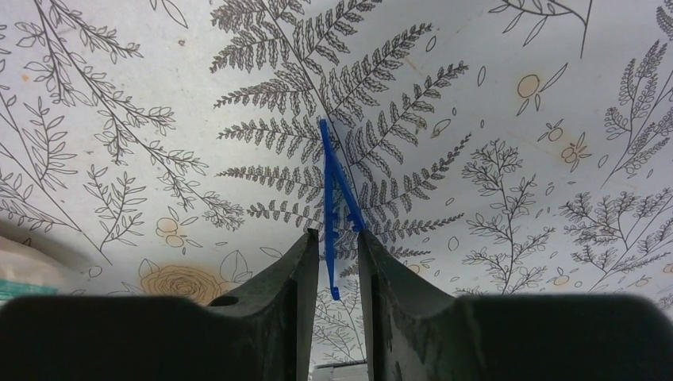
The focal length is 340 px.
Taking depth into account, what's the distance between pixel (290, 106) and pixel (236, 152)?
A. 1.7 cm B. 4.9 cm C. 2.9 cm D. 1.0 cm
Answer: C.
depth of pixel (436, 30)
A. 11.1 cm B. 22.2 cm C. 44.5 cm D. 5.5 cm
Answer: A.
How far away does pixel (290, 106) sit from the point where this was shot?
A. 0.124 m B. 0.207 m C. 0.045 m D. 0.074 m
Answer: A.
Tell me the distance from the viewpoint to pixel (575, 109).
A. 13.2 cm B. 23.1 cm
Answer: A.
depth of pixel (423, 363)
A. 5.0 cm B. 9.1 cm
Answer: A.
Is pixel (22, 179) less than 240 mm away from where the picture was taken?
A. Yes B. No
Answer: A.
